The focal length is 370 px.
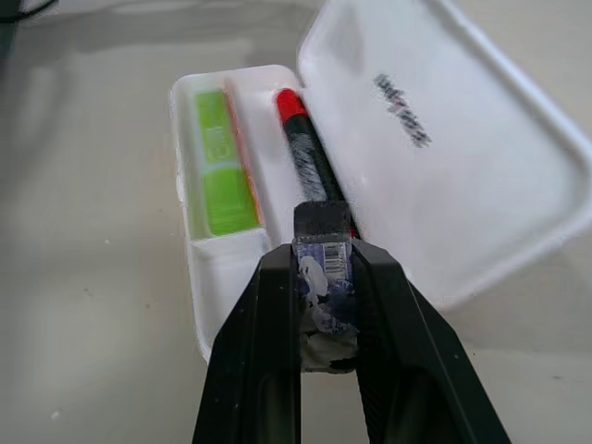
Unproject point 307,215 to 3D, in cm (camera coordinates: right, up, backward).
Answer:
(0.5, 0.1, -10.0)

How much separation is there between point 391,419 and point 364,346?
0.014m

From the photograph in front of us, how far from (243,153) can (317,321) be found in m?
0.166

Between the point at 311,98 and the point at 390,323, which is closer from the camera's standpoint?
the point at 390,323

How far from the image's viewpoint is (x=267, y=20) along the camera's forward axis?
1.092 ft

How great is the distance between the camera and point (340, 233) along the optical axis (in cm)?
9.2

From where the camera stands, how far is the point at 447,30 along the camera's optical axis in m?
0.161

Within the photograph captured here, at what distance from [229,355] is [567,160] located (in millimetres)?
119

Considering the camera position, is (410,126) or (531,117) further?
(410,126)

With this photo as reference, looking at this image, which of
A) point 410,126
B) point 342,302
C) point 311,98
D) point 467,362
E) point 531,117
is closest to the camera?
point 467,362

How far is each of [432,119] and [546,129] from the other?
51mm

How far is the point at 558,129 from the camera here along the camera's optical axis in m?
0.117

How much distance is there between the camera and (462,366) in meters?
0.060

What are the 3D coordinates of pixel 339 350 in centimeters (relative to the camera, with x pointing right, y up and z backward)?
(1.0, -2.8, -7.9)

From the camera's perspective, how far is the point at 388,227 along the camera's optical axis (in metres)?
0.186

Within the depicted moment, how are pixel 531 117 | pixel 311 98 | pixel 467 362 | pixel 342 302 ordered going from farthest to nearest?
pixel 311 98, pixel 531 117, pixel 342 302, pixel 467 362

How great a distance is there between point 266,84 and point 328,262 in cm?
21.9

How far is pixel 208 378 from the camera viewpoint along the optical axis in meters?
0.061

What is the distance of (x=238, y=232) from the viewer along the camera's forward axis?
19.6 cm

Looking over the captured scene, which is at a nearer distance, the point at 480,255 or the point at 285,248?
the point at 285,248

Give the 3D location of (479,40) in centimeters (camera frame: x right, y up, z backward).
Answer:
(7.7, 7.4, -14.7)

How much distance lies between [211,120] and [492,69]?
0.532 feet

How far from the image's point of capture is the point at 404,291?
6.9cm
